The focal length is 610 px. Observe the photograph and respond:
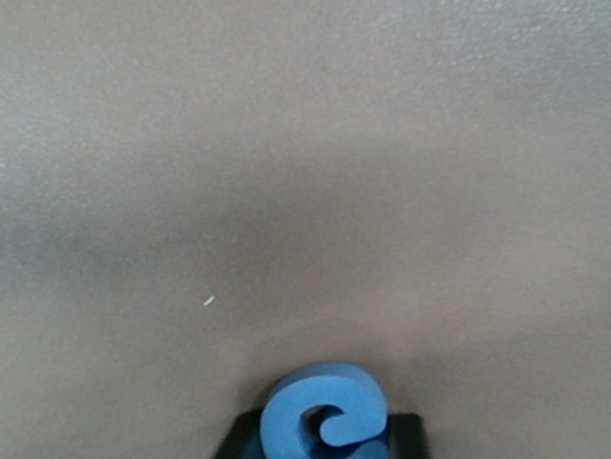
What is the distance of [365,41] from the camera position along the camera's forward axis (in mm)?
137

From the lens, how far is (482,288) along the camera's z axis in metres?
0.146

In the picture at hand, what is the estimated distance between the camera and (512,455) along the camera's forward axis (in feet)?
0.506

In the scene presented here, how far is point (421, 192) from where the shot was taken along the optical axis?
0.143 m

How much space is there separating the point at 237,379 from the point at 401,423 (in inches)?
1.67

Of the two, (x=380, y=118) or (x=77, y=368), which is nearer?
(x=380, y=118)

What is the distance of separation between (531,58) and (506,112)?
0.013 metres

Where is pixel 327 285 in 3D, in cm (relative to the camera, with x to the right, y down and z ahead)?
(0.6, 1.4, 15.0)

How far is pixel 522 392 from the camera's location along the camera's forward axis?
15.0 centimetres

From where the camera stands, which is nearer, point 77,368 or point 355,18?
point 355,18

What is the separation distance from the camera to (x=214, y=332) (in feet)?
0.508

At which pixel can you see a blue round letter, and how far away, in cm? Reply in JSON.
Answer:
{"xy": [324, 429], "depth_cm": 14.9}

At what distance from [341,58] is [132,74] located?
0.048 m

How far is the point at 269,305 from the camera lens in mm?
152

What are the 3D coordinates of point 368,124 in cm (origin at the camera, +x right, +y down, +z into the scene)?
(1.5, -2.4, 14.1)

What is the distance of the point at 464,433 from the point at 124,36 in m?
0.127

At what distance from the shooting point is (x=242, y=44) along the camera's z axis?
140 millimetres
